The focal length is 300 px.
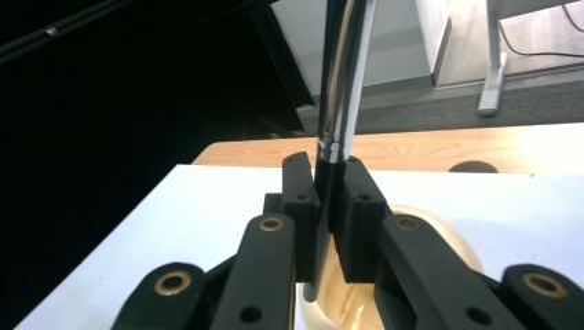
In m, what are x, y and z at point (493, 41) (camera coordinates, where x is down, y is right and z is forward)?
(-0.618, 1.011, 1.475)

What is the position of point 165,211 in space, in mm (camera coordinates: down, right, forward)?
(79, -219, 522)

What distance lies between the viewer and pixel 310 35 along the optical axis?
1829mm

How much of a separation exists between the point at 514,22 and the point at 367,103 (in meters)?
1.056

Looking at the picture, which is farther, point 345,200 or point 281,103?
point 281,103

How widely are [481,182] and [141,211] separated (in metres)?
0.543

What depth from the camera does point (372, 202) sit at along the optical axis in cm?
7.6

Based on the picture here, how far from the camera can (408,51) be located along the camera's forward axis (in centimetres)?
166.9

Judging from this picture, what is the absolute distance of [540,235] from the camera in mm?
227

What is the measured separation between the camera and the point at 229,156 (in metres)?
0.624

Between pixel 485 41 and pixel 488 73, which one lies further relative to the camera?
pixel 485 41

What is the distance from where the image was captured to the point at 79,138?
1.010 metres

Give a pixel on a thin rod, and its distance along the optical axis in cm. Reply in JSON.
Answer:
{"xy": [342, 83], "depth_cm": 7.3}

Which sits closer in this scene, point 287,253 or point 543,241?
point 287,253

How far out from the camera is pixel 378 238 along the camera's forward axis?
77 millimetres

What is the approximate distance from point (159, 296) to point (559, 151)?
0.395m

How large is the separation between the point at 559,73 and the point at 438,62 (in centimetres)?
59.7

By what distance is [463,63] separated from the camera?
5.867 ft
